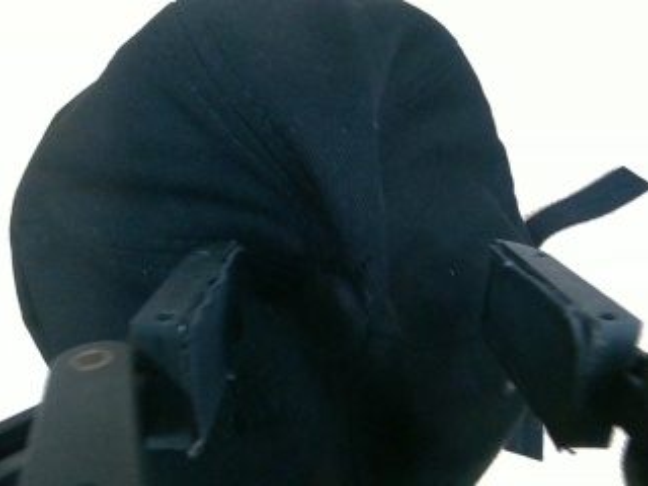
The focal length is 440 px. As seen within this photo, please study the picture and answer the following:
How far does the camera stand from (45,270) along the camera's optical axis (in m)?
0.13

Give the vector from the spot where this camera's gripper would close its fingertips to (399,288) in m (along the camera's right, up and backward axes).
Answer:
(0.015, -0.008, -0.030)

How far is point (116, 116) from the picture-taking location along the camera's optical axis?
4.91 inches

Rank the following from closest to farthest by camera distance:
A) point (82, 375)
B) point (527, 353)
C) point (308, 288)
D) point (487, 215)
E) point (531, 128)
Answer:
point (82, 375), point (527, 353), point (308, 288), point (487, 215), point (531, 128)

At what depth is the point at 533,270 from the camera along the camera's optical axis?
0.287ft

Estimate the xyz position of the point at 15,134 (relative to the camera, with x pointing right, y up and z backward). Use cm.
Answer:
(-11.9, 4.2, -16.9)

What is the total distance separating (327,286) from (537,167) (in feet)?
0.42

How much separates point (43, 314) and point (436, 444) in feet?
0.41

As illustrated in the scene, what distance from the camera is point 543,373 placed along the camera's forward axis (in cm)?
8.0

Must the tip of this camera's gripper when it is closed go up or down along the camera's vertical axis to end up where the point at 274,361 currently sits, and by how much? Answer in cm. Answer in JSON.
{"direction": "down", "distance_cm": 2.7}

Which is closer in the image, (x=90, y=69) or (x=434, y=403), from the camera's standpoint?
(x=434, y=403)

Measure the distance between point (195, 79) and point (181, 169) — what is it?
24 millimetres

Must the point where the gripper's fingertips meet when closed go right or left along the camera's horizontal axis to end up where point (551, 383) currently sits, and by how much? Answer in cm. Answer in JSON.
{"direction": "right", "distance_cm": 3.1}

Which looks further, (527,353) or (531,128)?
(531,128)

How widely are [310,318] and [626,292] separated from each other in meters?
0.17

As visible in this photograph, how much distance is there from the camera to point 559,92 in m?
0.20

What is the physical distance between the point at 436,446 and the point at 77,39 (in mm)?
193

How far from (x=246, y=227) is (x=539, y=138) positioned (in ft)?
0.48

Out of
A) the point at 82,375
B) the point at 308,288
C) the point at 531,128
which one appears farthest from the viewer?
the point at 531,128

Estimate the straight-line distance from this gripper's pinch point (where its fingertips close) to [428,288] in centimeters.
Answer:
4.2

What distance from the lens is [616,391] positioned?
2.77 inches

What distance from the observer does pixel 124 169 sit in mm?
124

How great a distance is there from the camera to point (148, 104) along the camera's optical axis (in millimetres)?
123

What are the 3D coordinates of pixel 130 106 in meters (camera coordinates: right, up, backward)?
(-0.054, 0.039, -0.124)

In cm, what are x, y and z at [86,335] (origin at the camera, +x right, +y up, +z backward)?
(-6.9, -2.7, -12.8)

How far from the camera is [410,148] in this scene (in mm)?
155

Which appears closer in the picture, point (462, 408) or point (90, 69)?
point (462, 408)
